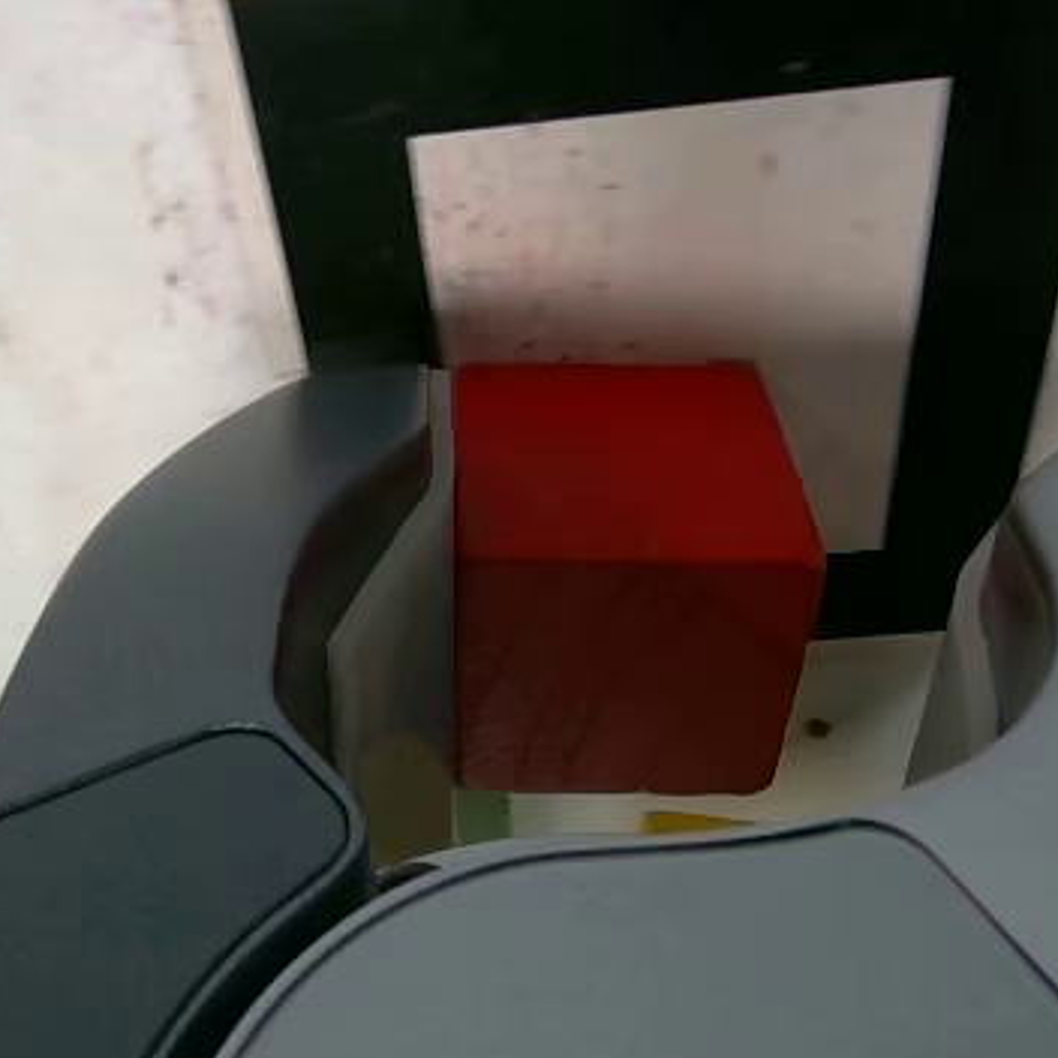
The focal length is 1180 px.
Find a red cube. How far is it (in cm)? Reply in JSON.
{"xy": [641, 557], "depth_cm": 12.1}
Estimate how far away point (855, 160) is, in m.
0.136
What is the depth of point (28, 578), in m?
0.183
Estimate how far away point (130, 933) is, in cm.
6.5
